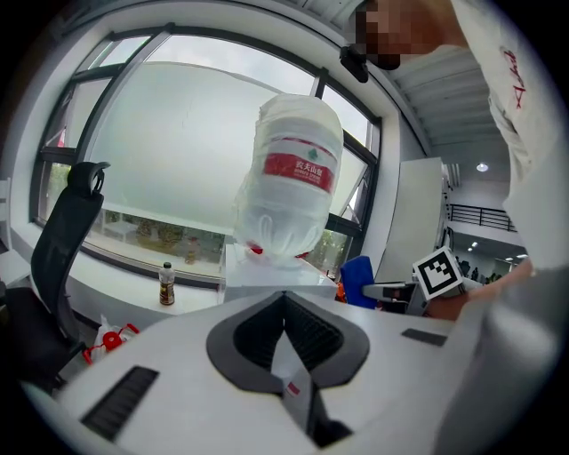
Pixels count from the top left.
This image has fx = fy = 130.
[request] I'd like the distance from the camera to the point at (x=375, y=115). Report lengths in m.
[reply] 1.217 meters from the camera.
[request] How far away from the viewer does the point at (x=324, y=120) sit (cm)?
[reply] Approximately 27.4 centimeters.
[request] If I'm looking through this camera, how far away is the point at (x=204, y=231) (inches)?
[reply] 34.7 inches or so.
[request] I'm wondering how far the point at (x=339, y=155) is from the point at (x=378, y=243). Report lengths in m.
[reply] Roughly 1.162 meters in a straight line.
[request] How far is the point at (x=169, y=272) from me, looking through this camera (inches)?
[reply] 20.9 inches or so.
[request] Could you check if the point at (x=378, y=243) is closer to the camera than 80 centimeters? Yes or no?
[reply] no
